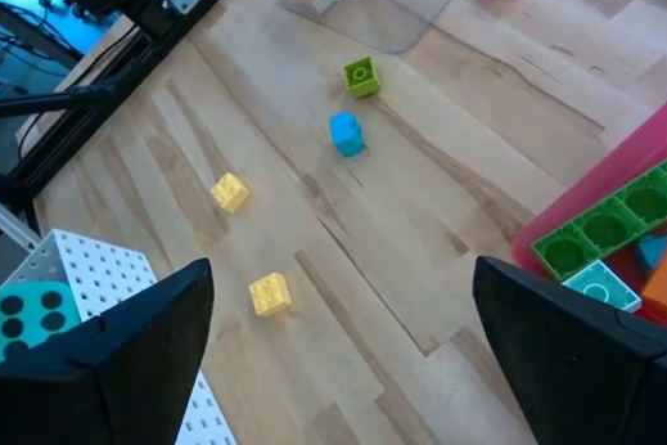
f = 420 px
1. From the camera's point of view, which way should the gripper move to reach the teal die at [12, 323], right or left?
left
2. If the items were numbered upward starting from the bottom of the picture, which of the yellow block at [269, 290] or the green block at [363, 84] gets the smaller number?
the yellow block
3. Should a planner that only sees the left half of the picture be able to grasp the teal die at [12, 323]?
yes
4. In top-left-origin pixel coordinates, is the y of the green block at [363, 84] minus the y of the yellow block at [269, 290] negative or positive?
negative
